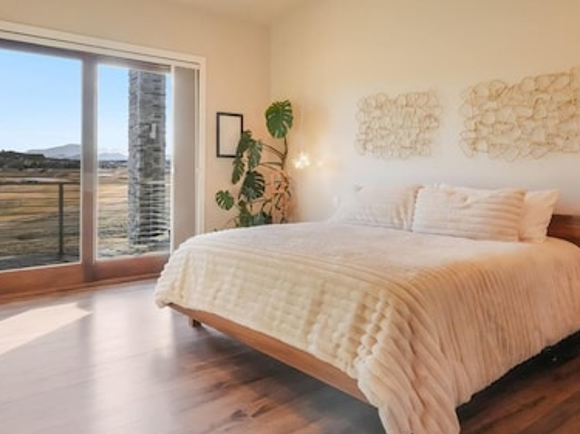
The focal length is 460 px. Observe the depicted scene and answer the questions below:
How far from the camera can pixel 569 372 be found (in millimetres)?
2852

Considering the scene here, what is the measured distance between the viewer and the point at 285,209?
553 centimetres

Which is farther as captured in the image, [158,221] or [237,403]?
[158,221]

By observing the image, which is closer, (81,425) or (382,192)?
(81,425)

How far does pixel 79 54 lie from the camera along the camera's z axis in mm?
4192

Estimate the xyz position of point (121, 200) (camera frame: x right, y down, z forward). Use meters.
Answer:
(-1.75, -0.18, 4.65)

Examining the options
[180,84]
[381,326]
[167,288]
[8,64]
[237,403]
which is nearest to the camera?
[381,326]

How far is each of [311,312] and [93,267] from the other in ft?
10.1

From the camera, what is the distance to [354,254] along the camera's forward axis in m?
2.50

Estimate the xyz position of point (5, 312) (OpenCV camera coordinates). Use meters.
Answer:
(-2.25, 0.75, 3.58)

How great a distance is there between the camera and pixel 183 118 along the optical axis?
4.99 meters

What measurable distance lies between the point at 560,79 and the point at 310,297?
2.56 m

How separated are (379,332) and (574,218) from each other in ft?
7.02

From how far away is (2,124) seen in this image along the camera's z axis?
12.7 feet

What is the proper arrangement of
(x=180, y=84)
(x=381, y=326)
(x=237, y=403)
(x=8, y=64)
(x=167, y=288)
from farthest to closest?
(x=180, y=84)
(x=8, y=64)
(x=167, y=288)
(x=237, y=403)
(x=381, y=326)

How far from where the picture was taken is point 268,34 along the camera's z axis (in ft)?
18.3

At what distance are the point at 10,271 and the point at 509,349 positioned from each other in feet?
12.9

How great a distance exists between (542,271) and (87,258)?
3829 mm

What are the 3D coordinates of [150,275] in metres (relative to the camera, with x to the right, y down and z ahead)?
(-1.49, 0.61, 4.87)

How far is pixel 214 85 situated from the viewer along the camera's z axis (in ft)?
16.7

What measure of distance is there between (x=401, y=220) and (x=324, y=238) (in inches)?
36.2

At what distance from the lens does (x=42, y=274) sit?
4.19m

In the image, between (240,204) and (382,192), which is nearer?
(382,192)
